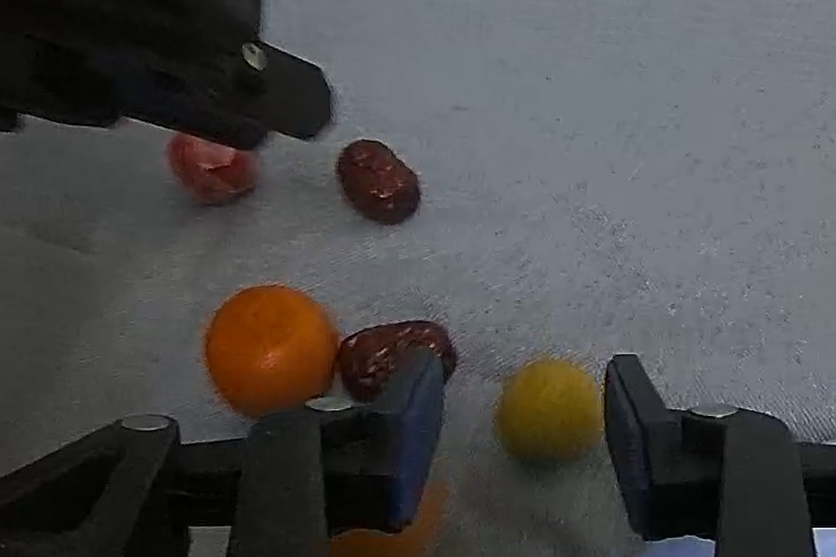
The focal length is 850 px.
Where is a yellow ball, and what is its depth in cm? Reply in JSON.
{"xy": [546, 417], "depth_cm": 20.6}
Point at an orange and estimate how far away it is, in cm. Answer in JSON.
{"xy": [271, 342], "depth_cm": 21.6}
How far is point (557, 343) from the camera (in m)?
0.237
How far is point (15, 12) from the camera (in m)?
0.119
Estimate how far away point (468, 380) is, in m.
0.232
